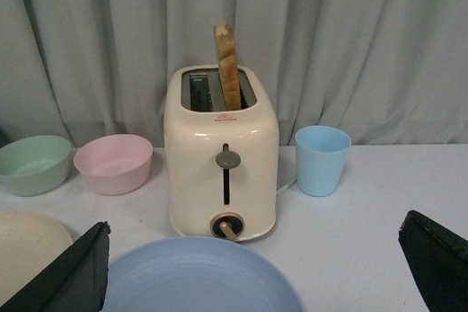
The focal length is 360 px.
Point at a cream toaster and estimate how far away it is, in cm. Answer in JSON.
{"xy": [222, 152], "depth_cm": 35.4}
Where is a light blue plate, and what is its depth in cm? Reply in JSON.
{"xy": [189, 296], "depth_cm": 37.1}
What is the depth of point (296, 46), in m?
0.53
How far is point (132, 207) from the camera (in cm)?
50.2
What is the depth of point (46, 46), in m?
0.53
